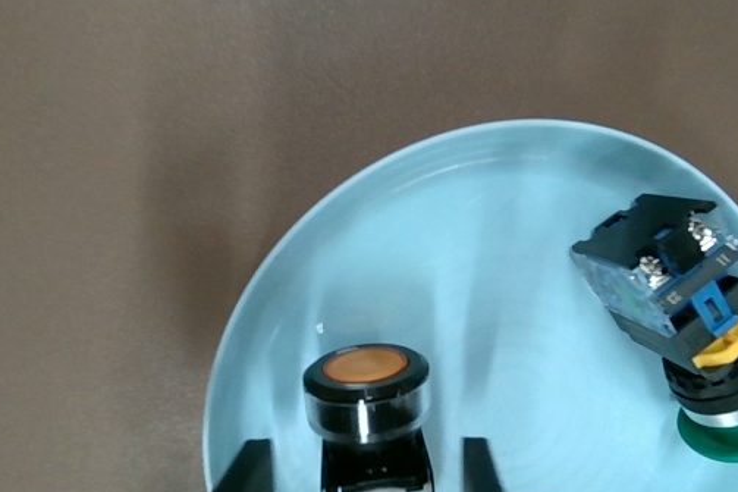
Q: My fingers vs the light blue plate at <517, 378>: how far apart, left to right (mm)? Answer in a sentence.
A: The arm's lateral step to align the jaws with the light blue plate at <517, 378> is 47 mm right.
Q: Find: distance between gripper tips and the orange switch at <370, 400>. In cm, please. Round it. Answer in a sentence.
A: The orange switch at <370, 400> lies roughly 3 cm from the fingertips.
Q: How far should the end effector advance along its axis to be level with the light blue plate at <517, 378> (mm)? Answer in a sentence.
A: Along where the gripper points, the separation between its tips and the light blue plate at <517, 378> is 20 mm.
